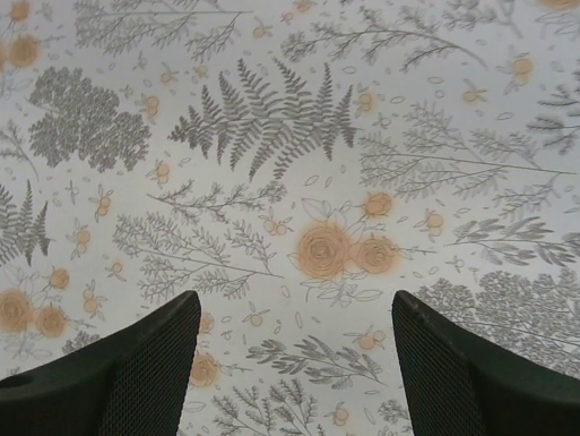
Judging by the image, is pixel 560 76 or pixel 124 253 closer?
pixel 560 76

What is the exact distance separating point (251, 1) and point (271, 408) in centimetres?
33.4

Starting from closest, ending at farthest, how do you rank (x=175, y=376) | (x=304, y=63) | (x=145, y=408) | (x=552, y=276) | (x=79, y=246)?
1. (x=145, y=408)
2. (x=175, y=376)
3. (x=552, y=276)
4. (x=304, y=63)
5. (x=79, y=246)

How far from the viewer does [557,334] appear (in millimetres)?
310

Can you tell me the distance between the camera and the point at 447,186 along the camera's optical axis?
33.5 cm

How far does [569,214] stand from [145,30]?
0.374 meters

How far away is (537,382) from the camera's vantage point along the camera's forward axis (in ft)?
0.237

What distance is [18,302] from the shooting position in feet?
1.319

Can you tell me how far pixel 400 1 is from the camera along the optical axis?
1.159 feet

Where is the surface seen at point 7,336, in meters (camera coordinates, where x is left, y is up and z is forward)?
(0.259, -0.109, 0.402)

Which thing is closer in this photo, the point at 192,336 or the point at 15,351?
the point at 192,336

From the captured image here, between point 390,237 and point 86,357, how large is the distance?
10.96 inches

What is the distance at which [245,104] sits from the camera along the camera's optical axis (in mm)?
373

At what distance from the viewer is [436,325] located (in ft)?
0.354

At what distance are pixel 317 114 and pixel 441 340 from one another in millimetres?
284

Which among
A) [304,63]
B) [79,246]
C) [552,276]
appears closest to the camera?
[552,276]

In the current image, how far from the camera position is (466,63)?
1.112 feet

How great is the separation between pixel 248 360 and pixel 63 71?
0.305 m

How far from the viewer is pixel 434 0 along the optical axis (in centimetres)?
34.8

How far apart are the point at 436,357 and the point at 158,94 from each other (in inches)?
13.85

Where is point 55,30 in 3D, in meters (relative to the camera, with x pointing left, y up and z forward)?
(0.213, 0.171, 0.416)

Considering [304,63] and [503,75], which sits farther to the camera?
[304,63]

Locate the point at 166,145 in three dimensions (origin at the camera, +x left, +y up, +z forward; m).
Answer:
(0.105, 0.061, 0.384)
